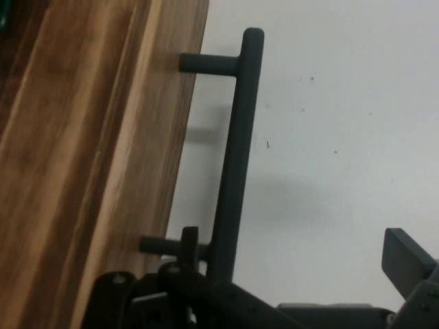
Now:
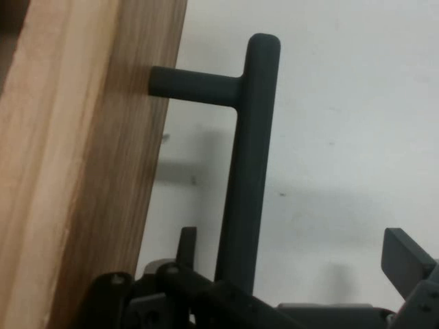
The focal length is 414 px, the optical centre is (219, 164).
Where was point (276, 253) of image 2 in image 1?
[335, 192]
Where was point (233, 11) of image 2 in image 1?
[293, 22]
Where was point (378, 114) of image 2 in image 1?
[410, 90]
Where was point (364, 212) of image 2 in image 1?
[402, 161]
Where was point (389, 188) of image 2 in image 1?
[421, 143]
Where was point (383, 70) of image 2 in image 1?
[412, 58]
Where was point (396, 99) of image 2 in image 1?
[424, 78]
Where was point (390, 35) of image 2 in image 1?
[416, 33]
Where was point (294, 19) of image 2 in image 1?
[340, 25]
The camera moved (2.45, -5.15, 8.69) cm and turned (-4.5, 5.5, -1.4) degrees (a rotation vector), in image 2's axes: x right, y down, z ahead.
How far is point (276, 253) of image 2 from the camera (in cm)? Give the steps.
Match in image 1: (335, 192)
Lens distortion: small
Without the rotation = (335, 192) rotated by (4.5, -5.5, 1.4) degrees = (293, 161)
Parallax in y = 161 - 253 = -92 px
Pixels from centre = 161 - 164 = -3 px
Depth = (focal length * move down - pixels from centre * move ahead) / parallax = (414 * (-5.15) - (-3) * 8.69) / (-92) = (-2132.1 - (-26.07)) / (-92) = -2106.03 / (-92) = 22.9 cm
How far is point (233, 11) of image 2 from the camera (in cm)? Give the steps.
Match in image 1: (293, 22)
Lens distortion: small
Without the rotation = (293, 22) rotated by (4.5, -5.5, 1.4) degrees = (258, -12)
Parallax in x = 258 - 233 = 25 px
Pixels from centre = 258 - 219 = 39 px
Depth = (focal length * move right - pixels from centre * move ahead) / parallax = (414 * 2.45 - 39 * 8.69) / 25 = (1014.3 - 338.91) / 25 = 675.39 / 25 = 27.0 cm
